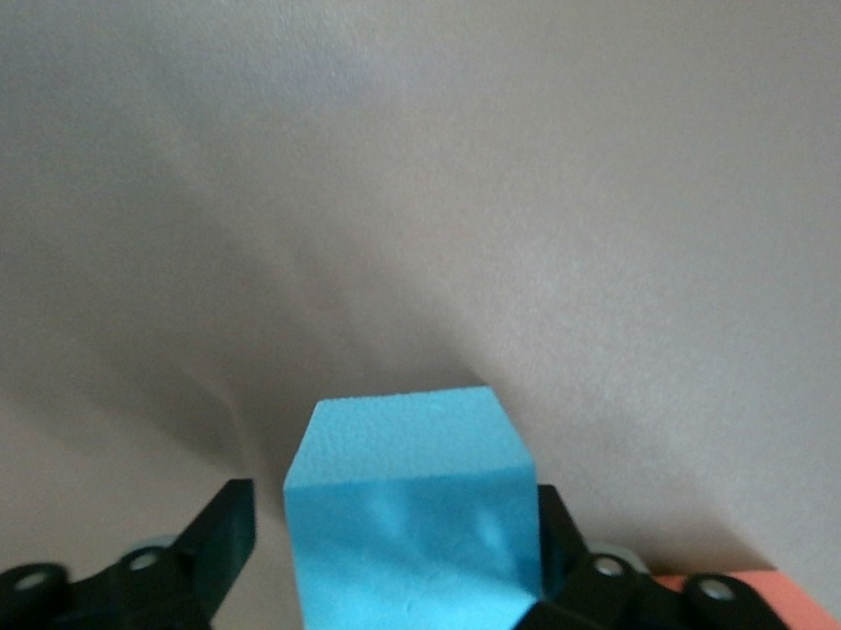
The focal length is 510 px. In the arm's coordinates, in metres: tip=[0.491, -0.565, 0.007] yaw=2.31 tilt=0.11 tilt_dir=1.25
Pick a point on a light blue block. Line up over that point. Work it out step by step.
Light blue block: pixel (409, 525)
Spot straight below the gripper: (392, 512)
Offset right in the picture ~ 0.004 m
Offset up in the picture ~ 0.022 m, after correcting for the viewing angle (in raw pixels, the point is below the landing spot)
Picture right, in the arm's axes = (cos(yaw), sin(yaw)) = (cos(2.31), sin(2.31)) = (-0.674, 0.739)
Picture up, in the arm's axes = (-sin(yaw), cos(yaw)) = (-0.739, -0.674)
Move = offset right * picture right + offset up * picture up = 0.004 * (-0.674, 0.739) + 0.022 * (-0.739, -0.674) = (-0.019, -0.012) m
Goal = tip + move = (0.491, -0.565) + (-0.019, -0.012) = (0.472, -0.577) m
Distance to move = sqrt((-0.019)**2 + (-0.012)**2) = 0.022 m
Already lined up (within 0.02 m)? 0.022 >= 0.02, so no
